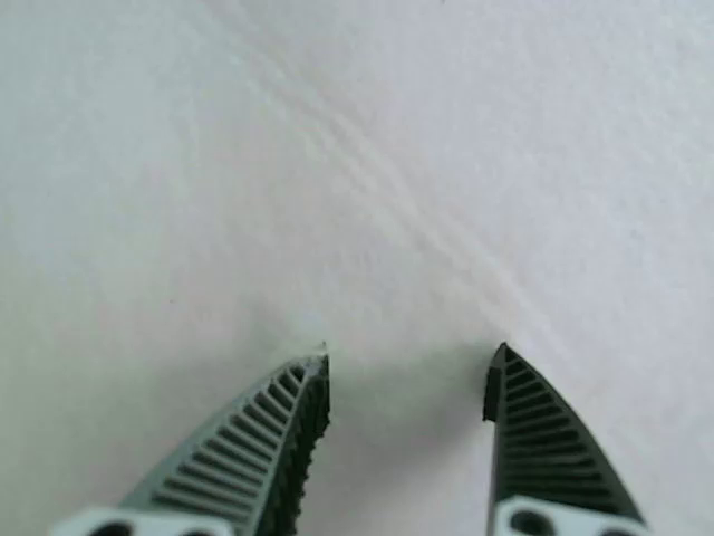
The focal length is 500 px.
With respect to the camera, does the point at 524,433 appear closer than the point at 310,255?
Yes

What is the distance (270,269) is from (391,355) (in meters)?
0.04

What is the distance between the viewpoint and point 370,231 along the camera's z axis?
0.14 m

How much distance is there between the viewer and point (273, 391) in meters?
0.11

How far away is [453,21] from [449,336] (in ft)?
0.28

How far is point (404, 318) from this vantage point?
0.462 ft

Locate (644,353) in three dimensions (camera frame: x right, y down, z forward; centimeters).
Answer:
(7.6, 1.9, 13.5)

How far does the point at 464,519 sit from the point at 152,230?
0.396 ft

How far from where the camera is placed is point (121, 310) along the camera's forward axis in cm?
14.7

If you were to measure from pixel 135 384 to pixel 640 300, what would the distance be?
5.63 inches

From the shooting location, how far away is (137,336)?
0.482 feet

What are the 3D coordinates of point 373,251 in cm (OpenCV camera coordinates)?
(0.4, -0.8, 14.1)

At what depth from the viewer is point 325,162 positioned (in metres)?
0.14

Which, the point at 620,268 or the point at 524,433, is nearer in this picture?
the point at 524,433

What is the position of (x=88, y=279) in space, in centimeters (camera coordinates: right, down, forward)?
(-7.9, 0.0, 14.8)

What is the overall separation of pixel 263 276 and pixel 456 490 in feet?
0.26

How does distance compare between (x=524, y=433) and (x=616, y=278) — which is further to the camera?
(x=616, y=278)

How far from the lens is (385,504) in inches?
5.58

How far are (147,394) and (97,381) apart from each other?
1.6cm

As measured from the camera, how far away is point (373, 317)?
5.57 inches

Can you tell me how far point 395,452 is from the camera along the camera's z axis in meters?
0.14
